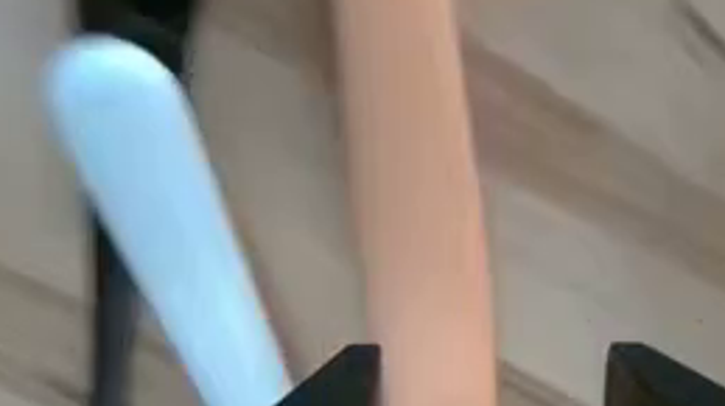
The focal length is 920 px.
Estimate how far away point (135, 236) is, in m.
0.136
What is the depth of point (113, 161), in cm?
13.0
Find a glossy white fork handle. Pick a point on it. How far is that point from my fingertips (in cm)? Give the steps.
Where the fingertips would meet: at (519, 397), depth ≈ 10.9 cm
Glossy white fork handle: at (127, 124), depth ≈ 12.7 cm
Forward = object depth - fingertip depth = 12.7 - 10.9 = 1.8 cm
Right of the fingertips ≈ -5.3 cm
Down from the fingertips ≈ -3.5 cm
Distance = √(forward² + right² + down²) = √(1.8² + (-5.3)² + (-3.5)²) = 6.6 cm
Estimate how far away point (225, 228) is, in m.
0.140
